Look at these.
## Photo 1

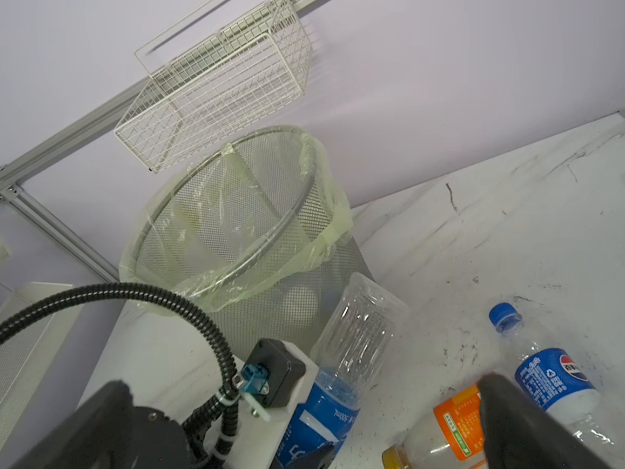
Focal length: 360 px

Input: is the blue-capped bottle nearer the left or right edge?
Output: right
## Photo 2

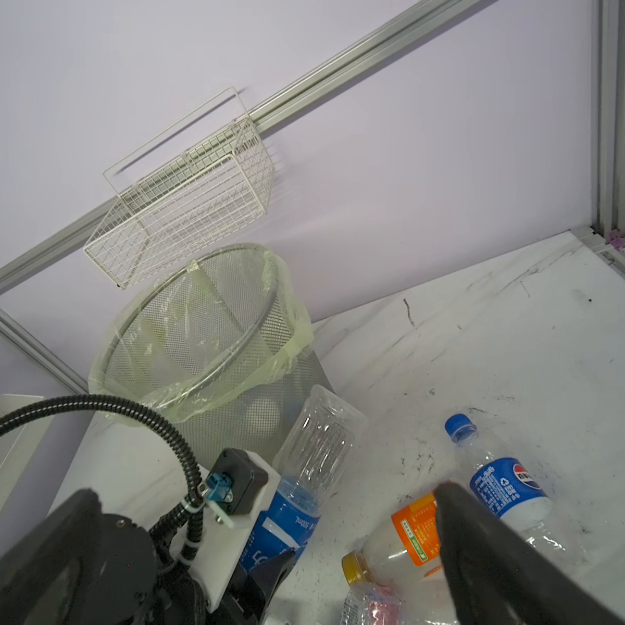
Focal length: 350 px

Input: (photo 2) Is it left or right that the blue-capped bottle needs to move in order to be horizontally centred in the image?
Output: left
